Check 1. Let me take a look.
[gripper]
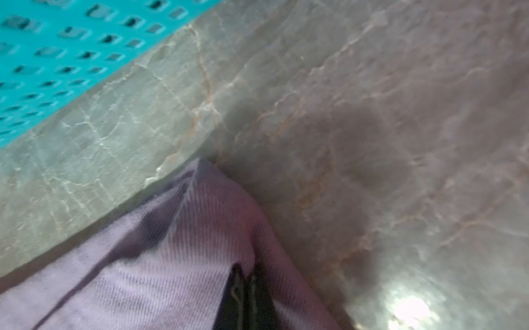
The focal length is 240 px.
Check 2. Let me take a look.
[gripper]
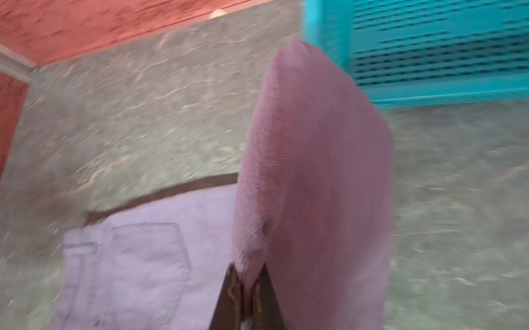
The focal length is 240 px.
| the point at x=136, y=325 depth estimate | 0.35 m |
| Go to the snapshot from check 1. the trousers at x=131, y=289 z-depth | 0.12 m |
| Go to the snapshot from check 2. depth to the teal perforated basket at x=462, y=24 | 0.31 m |
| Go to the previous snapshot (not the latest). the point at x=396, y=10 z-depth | 0.09 m |
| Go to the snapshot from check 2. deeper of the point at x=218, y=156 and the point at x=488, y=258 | the point at x=218, y=156 |
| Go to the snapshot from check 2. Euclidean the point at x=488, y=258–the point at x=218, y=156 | 0.32 m |
